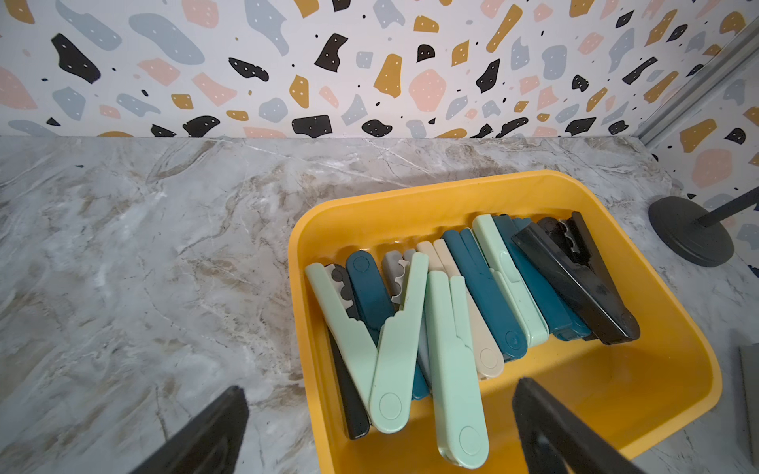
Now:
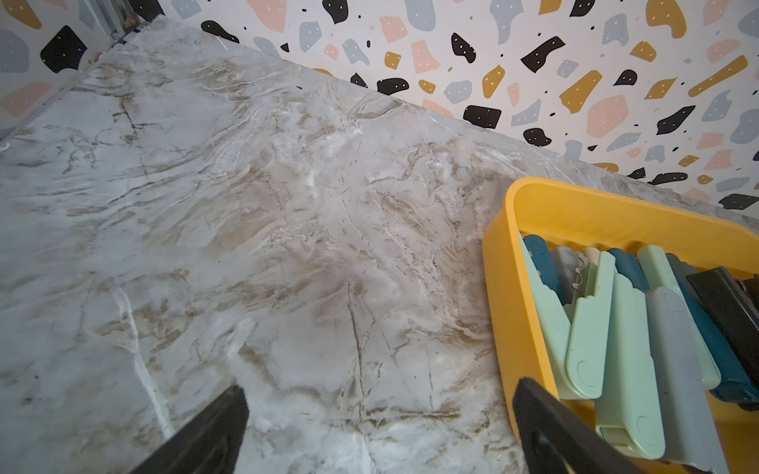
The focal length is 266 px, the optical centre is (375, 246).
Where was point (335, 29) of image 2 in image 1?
[95, 88]
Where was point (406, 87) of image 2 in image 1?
[216, 122]
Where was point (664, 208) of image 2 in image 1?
[474, 182]
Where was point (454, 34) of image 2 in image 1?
[231, 59]
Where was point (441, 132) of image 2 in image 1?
[266, 160]
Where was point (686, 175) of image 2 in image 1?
[526, 119]
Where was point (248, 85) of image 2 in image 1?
[6, 186]
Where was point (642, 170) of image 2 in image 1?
[487, 125]
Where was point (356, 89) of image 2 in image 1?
[156, 143]
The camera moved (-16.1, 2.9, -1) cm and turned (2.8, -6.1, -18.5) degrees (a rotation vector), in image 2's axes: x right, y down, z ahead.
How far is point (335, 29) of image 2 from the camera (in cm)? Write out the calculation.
In image 1: (95, 88)
Lens distortion: small, but non-square pixels can throw off triangulation
Depth by eye ≈ 34.6 cm
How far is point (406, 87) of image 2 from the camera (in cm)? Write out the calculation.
In image 1: (216, 122)
Lens distortion: small, but non-square pixels can throw off triangulation
Depth by eye ≈ 39.2 cm
